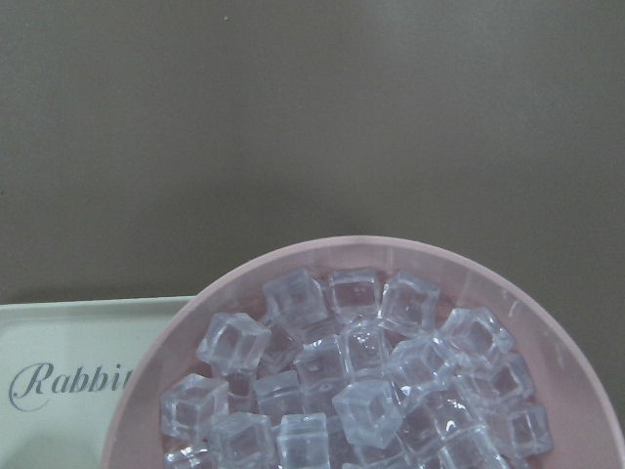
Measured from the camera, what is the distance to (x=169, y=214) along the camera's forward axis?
0.28 meters

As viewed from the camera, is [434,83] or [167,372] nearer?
[167,372]

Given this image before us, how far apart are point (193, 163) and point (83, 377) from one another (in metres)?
0.14

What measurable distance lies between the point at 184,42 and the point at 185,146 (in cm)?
6.9

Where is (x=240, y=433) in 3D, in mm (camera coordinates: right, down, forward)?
(-32, 88, 204)

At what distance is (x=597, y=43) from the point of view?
0.960 ft

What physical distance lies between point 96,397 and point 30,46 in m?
0.23

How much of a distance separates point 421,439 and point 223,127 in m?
0.21

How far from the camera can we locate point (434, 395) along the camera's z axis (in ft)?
0.69

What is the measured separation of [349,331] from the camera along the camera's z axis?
218 mm

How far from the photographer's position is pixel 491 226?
280 mm

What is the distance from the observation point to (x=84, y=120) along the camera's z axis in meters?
0.29

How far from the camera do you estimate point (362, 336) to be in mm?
218

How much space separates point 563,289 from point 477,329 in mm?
105

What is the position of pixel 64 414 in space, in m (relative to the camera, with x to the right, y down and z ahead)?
(-0.146, 0.105, 0.267)

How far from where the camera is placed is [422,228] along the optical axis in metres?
0.28

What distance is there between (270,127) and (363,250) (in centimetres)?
13.5

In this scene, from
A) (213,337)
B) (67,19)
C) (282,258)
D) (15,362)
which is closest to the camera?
(282,258)

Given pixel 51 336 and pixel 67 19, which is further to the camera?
pixel 67 19

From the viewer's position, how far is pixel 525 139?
0.29m

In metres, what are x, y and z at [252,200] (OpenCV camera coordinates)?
(-0.038, -0.023, 0.283)

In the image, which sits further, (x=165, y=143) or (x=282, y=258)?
(x=165, y=143)

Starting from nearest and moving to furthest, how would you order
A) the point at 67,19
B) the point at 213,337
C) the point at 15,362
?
the point at 213,337, the point at 15,362, the point at 67,19
